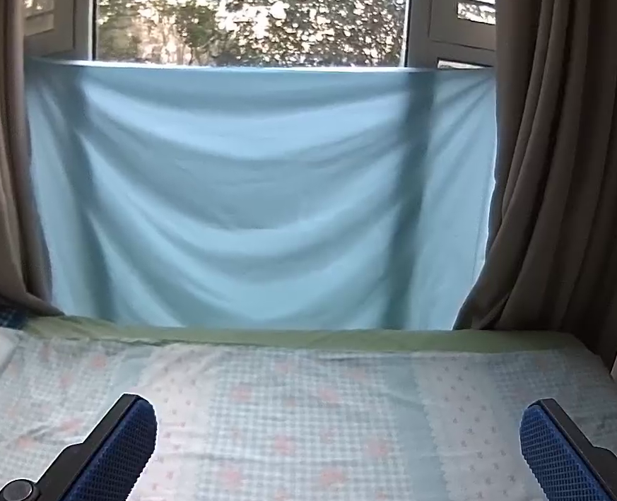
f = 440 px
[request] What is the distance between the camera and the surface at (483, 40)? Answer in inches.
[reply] 38.1 in
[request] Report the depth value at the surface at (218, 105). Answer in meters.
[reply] 1.048 m
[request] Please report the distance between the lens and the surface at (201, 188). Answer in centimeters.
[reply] 112.8 cm
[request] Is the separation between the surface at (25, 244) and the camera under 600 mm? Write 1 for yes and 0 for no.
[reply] 0
